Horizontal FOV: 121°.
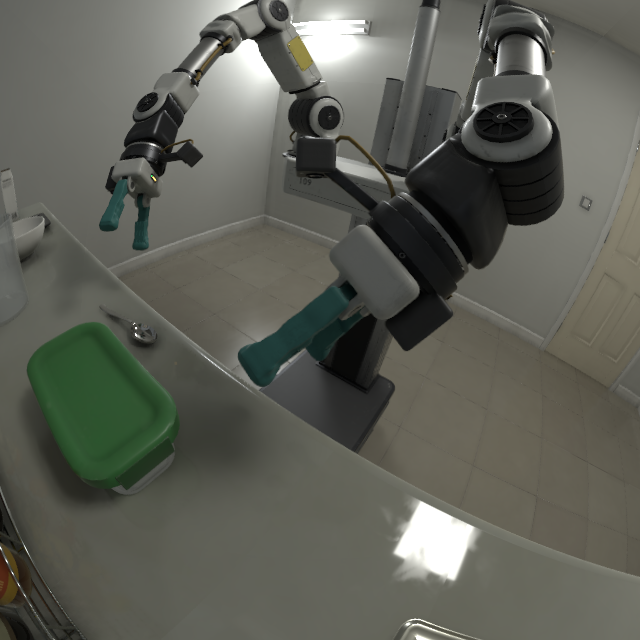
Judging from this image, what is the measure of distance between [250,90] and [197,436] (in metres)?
2.743

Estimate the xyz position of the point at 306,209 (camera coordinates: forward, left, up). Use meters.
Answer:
(2.723, 0.127, 1.037)

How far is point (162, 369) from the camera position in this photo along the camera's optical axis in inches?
11.96

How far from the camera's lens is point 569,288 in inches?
67.65

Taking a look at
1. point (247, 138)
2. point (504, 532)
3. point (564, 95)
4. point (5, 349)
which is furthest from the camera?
point (247, 138)

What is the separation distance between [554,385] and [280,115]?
3.216 m

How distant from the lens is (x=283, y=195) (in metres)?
2.788

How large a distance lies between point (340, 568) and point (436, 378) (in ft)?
5.139

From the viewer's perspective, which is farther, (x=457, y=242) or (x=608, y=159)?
(x=608, y=159)

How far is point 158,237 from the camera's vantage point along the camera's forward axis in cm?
206.5

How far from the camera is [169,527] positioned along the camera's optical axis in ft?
0.581

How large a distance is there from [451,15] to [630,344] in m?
2.845

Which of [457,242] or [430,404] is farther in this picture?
[430,404]

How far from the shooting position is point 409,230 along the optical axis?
14.2 centimetres

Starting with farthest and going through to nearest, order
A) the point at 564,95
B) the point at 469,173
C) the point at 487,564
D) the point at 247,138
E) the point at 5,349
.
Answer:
the point at 247,138 → the point at 564,95 → the point at 5,349 → the point at 487,564 → the point at 469,173

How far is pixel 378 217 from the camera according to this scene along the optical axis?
15.4 cm

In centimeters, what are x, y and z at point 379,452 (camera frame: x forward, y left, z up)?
(118.3, -25.1, -55.9)

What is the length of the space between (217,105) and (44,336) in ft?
7.689

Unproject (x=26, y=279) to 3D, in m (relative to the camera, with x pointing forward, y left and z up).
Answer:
(0.378, 0.552, 0.076)

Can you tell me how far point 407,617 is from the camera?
0.469 ft

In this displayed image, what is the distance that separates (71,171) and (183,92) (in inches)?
65.55

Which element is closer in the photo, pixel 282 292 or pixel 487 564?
pixel 487 564

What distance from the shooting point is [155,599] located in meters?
0.127
